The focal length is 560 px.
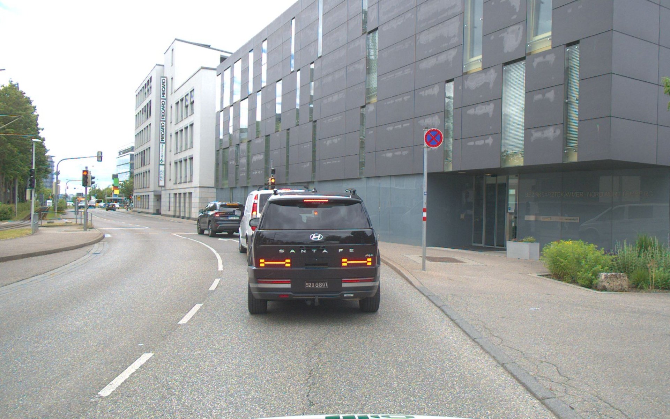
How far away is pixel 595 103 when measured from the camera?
15101 millimetres

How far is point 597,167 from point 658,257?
634 cm

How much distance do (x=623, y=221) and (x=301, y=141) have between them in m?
19.3

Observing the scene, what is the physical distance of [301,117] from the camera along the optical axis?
3314 cm

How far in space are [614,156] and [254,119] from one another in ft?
98.6

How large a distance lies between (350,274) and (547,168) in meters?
13.3

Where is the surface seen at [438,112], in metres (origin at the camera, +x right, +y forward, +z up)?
(3.72, 21.28, 3.36)

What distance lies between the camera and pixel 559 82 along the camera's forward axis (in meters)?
16.2

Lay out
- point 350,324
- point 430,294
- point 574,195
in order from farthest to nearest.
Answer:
1. point 574,195
2. point 430,294
3. point 350,324

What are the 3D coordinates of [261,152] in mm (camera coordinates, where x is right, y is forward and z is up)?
(-5502, 39503, 3572)

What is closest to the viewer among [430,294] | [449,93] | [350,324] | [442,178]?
[350,324]

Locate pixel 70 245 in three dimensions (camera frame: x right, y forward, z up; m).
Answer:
(-9.77, 20.37, -1.35)

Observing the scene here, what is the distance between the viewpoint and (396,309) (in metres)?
8.40

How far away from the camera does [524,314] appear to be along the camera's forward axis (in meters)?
7.87

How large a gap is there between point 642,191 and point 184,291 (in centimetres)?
1429

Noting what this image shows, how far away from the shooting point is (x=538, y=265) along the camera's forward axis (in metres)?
14.8

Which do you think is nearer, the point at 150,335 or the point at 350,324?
the point at 150,335

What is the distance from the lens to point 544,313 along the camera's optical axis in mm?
7917

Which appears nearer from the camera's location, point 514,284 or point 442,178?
point 514,284

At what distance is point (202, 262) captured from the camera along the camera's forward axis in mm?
15468

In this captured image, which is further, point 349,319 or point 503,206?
point 503,206

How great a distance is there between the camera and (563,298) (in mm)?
9320

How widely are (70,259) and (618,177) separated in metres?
17.3
